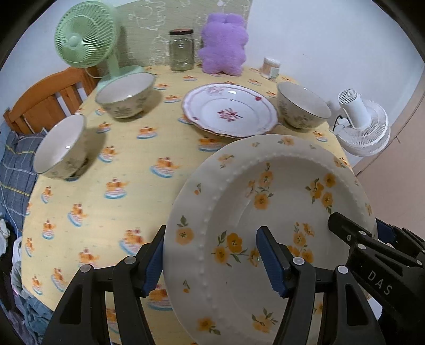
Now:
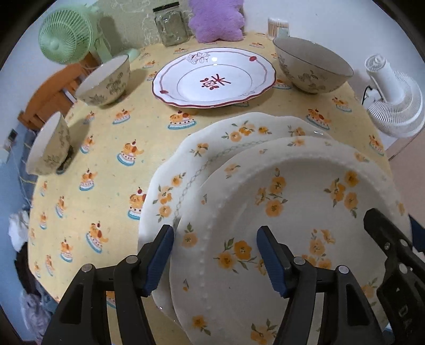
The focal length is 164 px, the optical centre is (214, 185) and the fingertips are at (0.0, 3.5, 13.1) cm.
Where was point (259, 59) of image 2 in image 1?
[263, 100]
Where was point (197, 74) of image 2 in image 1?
[214, 105]
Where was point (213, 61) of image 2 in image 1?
[226, 96]
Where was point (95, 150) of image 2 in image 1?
[120, 160]
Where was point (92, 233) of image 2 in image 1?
[129, 239]
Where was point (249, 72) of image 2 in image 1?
[255, 110]
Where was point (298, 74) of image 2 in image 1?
[294, 116]
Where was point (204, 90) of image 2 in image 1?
[223, 121]
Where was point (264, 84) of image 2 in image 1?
[272, 123]
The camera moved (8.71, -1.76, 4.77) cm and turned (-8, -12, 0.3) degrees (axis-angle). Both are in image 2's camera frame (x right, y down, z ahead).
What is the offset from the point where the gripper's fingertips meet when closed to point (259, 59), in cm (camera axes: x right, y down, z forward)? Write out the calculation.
Match in image 1: (263, 100)
Lens distortion: large, but it has little effect on this depth
Without the rotation = (263, 100) rotated by (8, 12, -0.3) degrees = (310, 58)
Shift in x = 310 − 259 = 51 px
Pixels from centre = 310 − 214 = 96 px
Depth = (focal length × move right − pixels from centre × move ahead) ÷ shift = (164 × 8.71 − 96 × 4.77) ÷ 51 = (1428.44 − 457.92) ÷ 51 = 970.52 ÷ 51 = 19.0 cm
Right of the camera ≈ 7.1 cm
Down from the camera ≈ -19.4 cm
From the fingertips = (right, down, depth) − fingertips = (7.1, -19.4, 19.0) − (0.0, 3.5, 13.1) = (7.1, -22.9, 5.9) cm
If I closed now, would that point be between the fingertips? no
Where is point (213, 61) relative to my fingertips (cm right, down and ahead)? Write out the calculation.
Match in image 1: (226, 96)
Lens distortion: large, but it has little effect on this depth
Without the rotation = (226, 96) rotated by (8, 12, -0.3) degrees = (264, 59)
Shift in x = 264 − 213 = 51 px
Pixels from centre = 264 − 214 = 50 px
Depth = (focal length × move right − pixels from centre × move ahead) ÷ shift = (164 × 8.71 − 50 × 4.77) ÷ 51 = (1428.44 − 238.5) ÷ 51 = 1189.94 ÷ 51 = 23.3 cm
Right of the camera ≈ -0.1 cm
Down from the camera ≈ -22.3 cm
From the fingertips = (right, down, depth) − fingertips = (-0.1, -22.3, 23.3) − (0.0, 3.5, 13.1) = (-0.1, -25.8, 10.2) cm
If I closed now, would that point be between the fingertips? no
